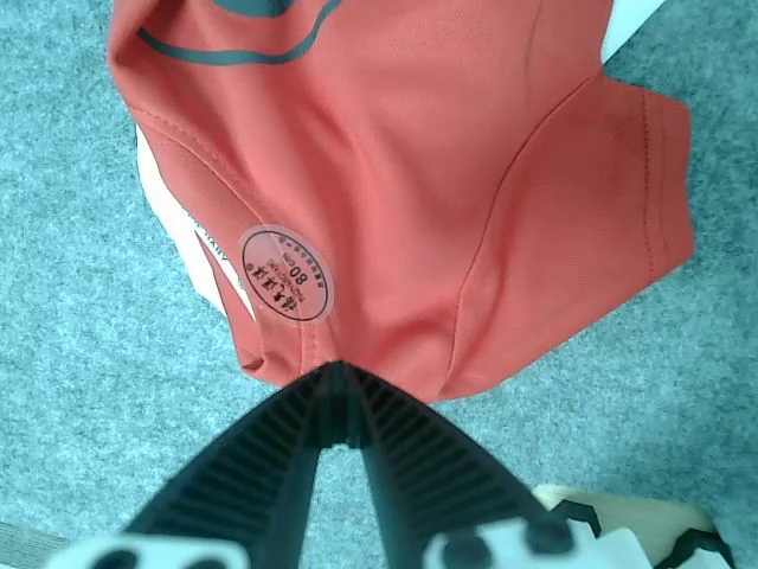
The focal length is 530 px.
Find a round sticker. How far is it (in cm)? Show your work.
Position in the image: (288, 275)
Edges: (251, 230), (321, 317)
Span in pixels = sqrt((321 - 251)^2 + (317 - 230)^2) = 112 px
True span: about 3.6 cm
Distance from the camera = focal length * true span / span in pixels = 530 * 3.6 / 112 = 17.0 cm
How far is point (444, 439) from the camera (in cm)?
10.0
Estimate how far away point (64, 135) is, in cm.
23.2
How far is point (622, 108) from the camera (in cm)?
19.2
